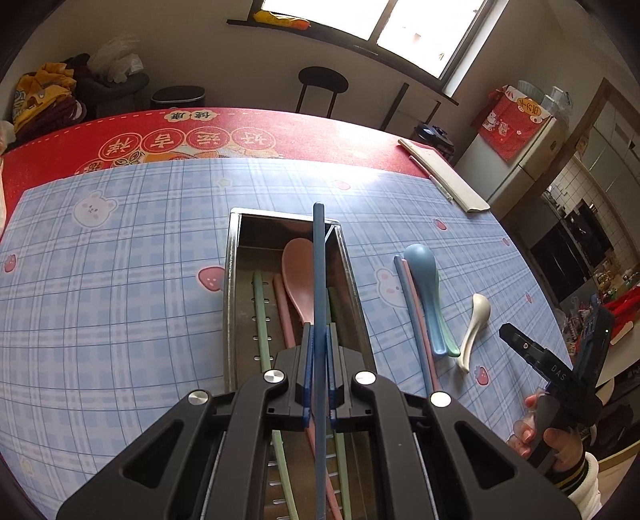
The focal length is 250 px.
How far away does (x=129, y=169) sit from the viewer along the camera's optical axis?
227mm

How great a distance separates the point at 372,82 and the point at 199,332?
145.6 cm

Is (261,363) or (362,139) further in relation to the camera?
(362,139)

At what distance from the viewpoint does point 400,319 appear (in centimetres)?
23.4

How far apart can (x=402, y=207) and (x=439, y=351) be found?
23.3 cm

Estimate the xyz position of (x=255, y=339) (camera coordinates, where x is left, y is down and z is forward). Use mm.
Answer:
(48, 55, 177)

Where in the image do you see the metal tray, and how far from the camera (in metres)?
(231, 288), 0.150 metres

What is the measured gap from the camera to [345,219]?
29.4cm

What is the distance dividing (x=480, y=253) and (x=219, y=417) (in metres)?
0.462

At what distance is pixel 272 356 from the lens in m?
0.173

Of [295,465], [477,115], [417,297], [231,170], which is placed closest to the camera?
[295,465]

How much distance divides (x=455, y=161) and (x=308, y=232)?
2.124 meters

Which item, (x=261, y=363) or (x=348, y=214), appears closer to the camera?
(x=261, y=363)

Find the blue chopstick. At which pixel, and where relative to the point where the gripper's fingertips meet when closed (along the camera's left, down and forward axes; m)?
(318, 260), offset (0.000, -0.037, -0.012)

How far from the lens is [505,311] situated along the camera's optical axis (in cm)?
31.1

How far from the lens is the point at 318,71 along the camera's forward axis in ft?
2.900

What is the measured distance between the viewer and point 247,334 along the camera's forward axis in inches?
6.93

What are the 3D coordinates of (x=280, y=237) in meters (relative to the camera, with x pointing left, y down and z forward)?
(0.034, -0.026, 0.218)

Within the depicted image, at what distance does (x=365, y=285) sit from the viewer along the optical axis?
0.243 meters
